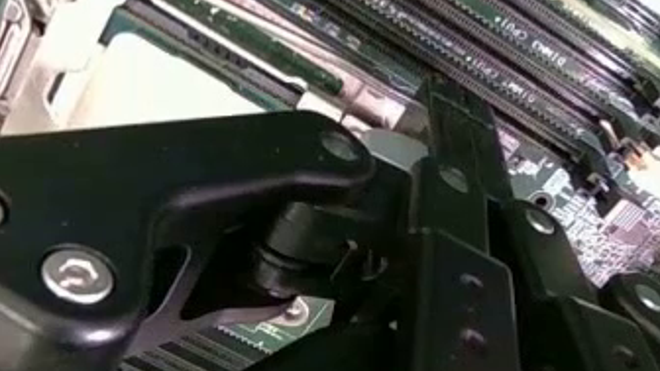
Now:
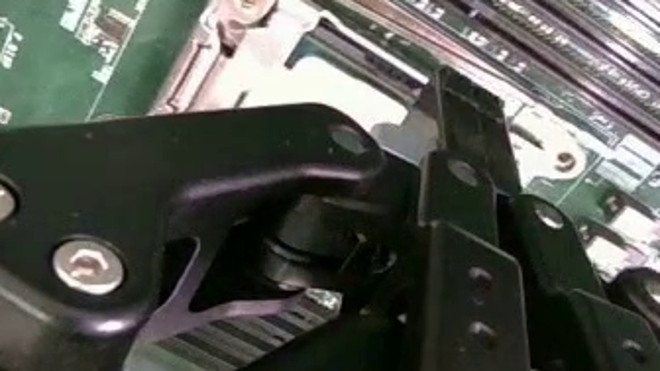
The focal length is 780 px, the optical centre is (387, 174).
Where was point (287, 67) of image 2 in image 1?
[102, 44]
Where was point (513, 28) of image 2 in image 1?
[343, 1]
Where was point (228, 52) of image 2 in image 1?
[41, 28]
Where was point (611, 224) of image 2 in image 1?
hidden
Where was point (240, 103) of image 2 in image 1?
[57, 85]
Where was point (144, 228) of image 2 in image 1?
on the gripper
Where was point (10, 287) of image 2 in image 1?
on the gripper
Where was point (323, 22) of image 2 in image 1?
out of view
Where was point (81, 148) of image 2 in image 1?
on the gripper
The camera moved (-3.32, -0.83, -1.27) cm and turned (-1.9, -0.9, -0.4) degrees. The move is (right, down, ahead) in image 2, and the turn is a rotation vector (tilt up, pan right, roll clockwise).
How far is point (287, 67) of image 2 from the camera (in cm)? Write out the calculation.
In image 1: (102, 44)
Lens distortion: small
Without the rotation = (102, 44) rotated by (1.9, 0.9, 0.4) degrees = (115, 16)
Parallax in x = 115 − 287 = -172 px
Pixels from centre = 115 − 387 = -272 px
Depth = (focal length × move right − pixels from centre × move ahead) / parallax = (780 × (-3.32) − (-272) × (-1.27)) / (-172) = (-2589.6 − 345.44) / (-172) = -2935.04 / (-172) = 17.1 cm
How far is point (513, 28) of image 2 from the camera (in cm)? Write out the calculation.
In image 1: (343, 1)
Lens distortion: small
Without the rotation = (343, 1) rotated by (1.9, 0.9, 0.4) degrees = (356, -26)
Parallax in x = 356 − 513 = -157 px
Pixels from centre = 356 − 387 = -31 px
Depth = (focal length × move right − pixels from centre × move ahead) / parallax = (780 × (-3.32) − (-31) × (-1.27)) / (-157) = (-2589.6 − 39.37) / (-157) = -2628.97 / (-157) = 16.7 cm
